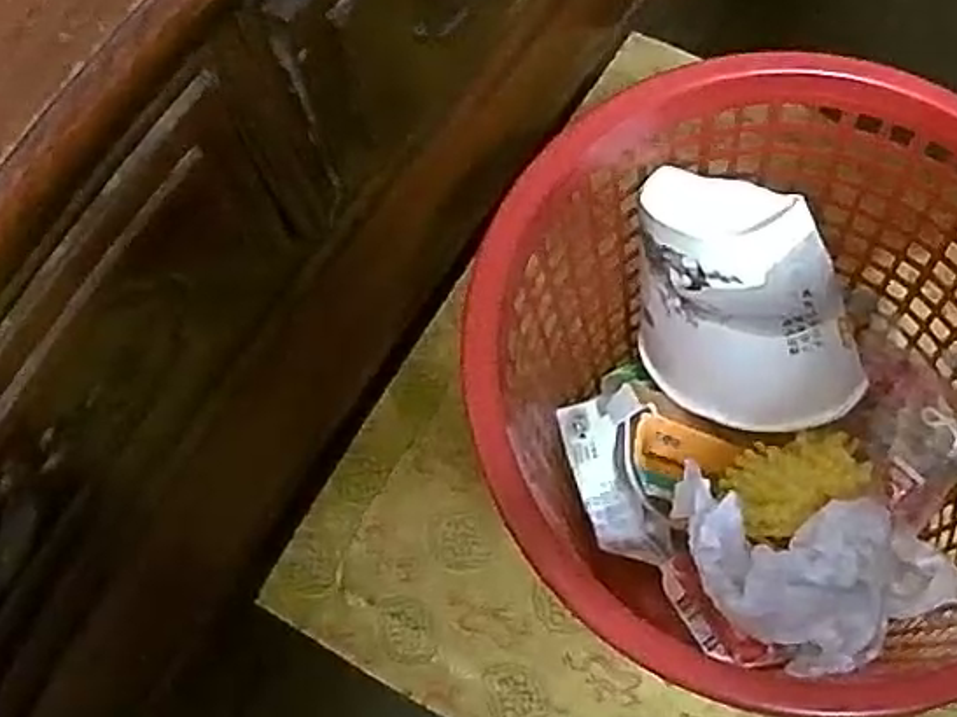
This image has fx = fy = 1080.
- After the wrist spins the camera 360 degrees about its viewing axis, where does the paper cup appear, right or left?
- right
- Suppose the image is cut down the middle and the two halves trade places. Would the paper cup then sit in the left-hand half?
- yes
